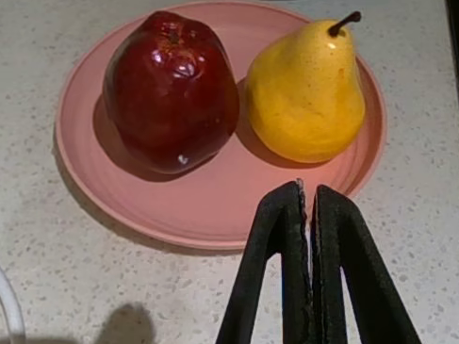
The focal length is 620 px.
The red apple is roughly 70 millimetres across.
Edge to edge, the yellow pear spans 64 millimetres.
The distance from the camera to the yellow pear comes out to 329 millimetres.
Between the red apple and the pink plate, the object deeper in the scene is the pink plate.
